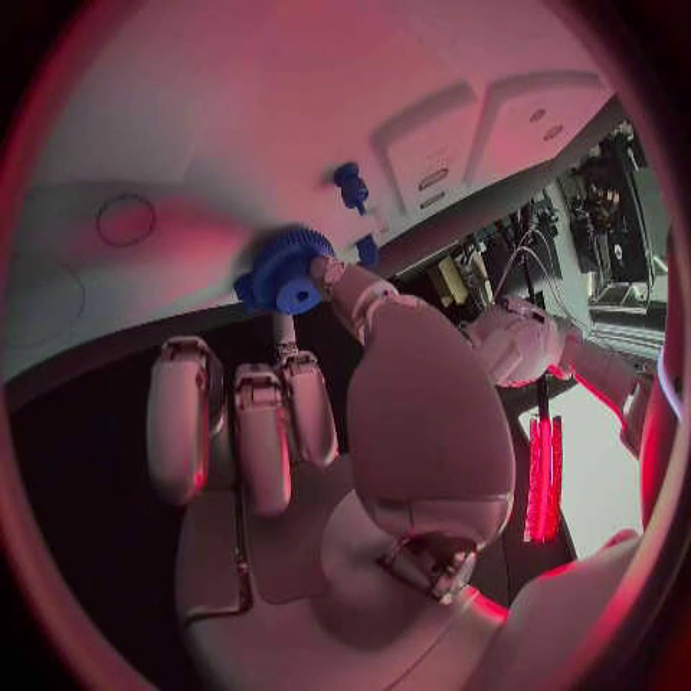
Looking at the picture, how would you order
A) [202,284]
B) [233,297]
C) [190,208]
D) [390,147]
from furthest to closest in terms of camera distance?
[233,297] → [202,284] → [390,147] → [190,208]

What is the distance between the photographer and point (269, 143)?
5.2cm

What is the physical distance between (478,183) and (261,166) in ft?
0.672

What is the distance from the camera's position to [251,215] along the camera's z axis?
0.278 ft

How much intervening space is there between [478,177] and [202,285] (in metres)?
0.248

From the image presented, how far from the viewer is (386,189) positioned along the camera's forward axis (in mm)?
119

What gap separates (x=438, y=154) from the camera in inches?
3.62

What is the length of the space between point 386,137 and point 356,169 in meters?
0.022

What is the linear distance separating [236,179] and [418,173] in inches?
4.54

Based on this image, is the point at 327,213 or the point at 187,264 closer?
the point at 187,264

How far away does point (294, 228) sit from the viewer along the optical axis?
116 millimetres

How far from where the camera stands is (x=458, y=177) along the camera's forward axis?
126mm

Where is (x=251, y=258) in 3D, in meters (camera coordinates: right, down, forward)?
(-0.062, -0.049, 0.123)

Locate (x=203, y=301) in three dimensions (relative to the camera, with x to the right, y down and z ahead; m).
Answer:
(-0.111, -0.029, 0.135)

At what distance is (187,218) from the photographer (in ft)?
0.199

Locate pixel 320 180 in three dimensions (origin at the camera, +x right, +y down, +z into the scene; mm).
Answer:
(-10, -68, 87)

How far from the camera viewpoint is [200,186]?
0.171ft

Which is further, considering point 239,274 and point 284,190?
point 239,274

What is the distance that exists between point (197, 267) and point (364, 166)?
10.6cm

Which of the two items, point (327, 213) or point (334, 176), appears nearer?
point (334, 176)

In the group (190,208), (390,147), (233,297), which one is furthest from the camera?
(233,297)

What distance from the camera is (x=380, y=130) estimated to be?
0.215 feet

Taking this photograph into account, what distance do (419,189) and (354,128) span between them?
0.095 m
